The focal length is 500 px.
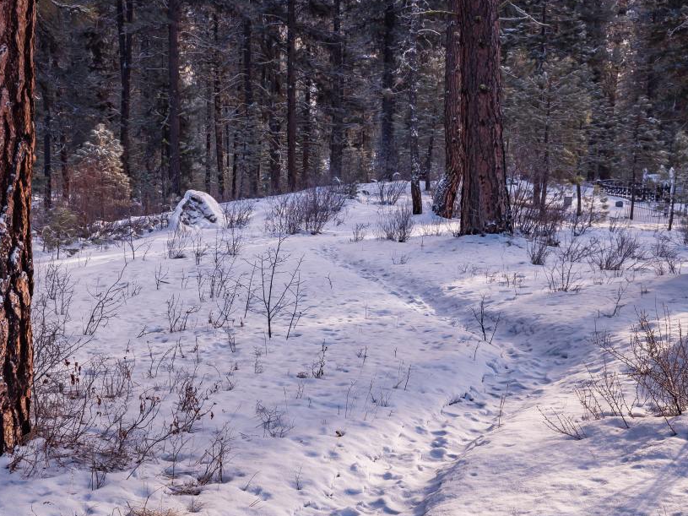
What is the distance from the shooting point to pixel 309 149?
28.1 meters

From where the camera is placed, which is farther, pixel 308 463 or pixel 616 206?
pixel 616 206

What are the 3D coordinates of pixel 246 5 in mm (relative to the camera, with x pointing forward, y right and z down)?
(19419, -3881, -9964)

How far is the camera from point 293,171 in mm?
20567

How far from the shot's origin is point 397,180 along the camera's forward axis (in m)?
23.6

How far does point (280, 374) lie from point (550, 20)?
3287 cm

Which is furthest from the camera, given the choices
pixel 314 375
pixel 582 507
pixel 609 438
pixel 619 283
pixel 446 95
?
pixel 446 95

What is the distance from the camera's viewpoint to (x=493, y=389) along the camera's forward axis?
13.8 ft

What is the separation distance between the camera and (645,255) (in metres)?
10.5

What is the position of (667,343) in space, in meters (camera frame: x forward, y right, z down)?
(4.09, 2.55, 0.67)

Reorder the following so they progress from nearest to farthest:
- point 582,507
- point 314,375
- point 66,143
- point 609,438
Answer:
1. point 582,507
2. point 609,438
3. point 314,375
4. point 66,143

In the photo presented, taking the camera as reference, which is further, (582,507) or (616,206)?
(616,206)

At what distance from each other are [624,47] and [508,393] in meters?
41.5

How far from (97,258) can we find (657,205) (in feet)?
91.2

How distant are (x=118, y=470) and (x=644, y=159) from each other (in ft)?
106

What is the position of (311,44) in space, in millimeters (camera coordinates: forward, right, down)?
(22980, -1510, -9899)

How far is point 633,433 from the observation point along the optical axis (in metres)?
2.84

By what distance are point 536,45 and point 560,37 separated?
1.76m

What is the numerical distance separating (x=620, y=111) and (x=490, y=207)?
90.7 ft

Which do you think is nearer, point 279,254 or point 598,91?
point 279,254

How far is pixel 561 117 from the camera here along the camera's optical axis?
22367mm

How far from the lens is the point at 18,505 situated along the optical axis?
2139 millimetres

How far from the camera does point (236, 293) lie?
6.33 meters
